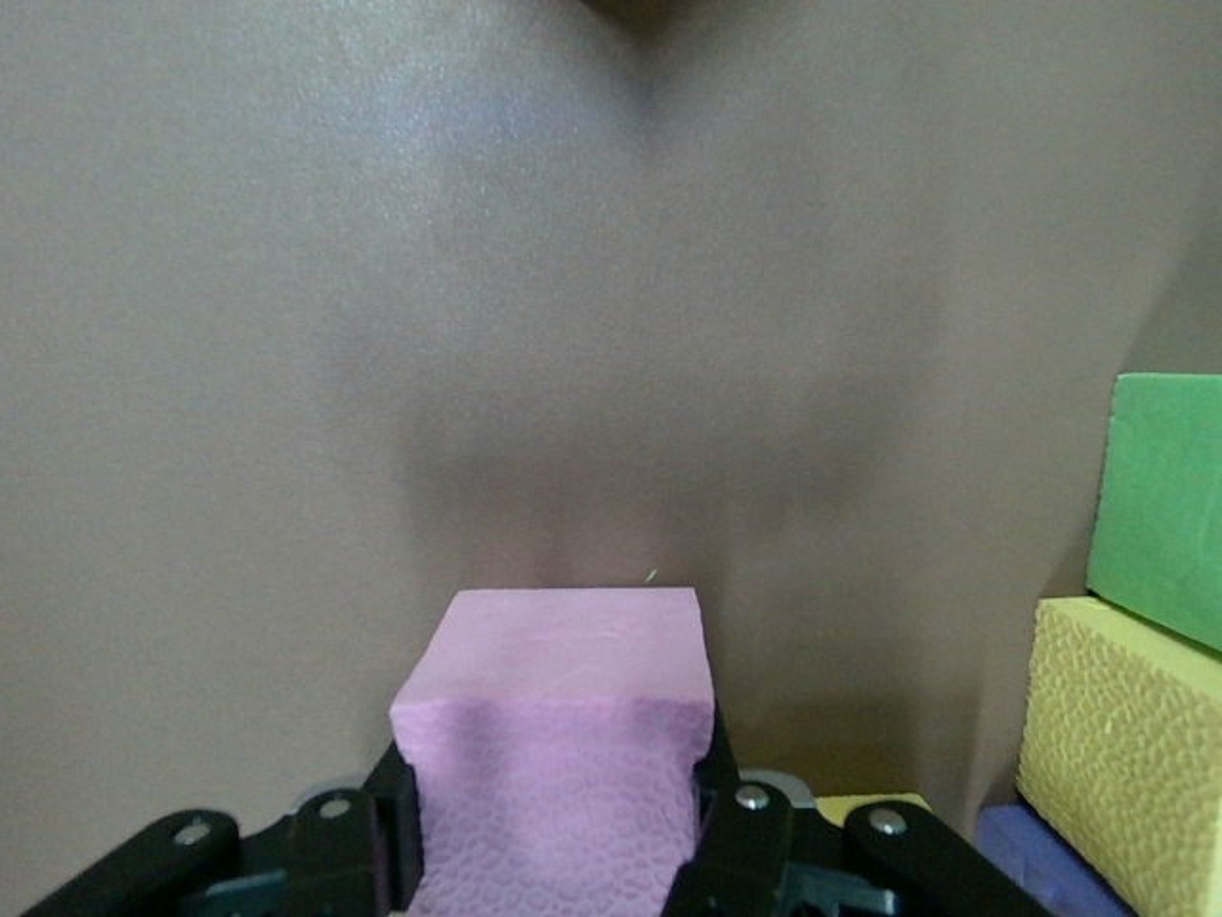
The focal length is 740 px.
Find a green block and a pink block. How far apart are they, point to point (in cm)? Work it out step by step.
Green block: pixel (1156, 549), depth ≈ 17.8 cm
Pink block: pixel (554, 711), depth ≈ 12.2 cm
Gap in the image plane ≈ 14.3 cm
Depth gap = 17.8 - 12.2 = 5.6 cm
Total distance = √(gap in the image plane² + depth gap²) = √(14.3² + 5.6²) = 15.4 cm
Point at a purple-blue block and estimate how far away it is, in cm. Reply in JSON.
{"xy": [1016, 839], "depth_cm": 19.8}
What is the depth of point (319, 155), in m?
0.163
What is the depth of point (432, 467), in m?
0.178
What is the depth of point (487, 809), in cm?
12.4
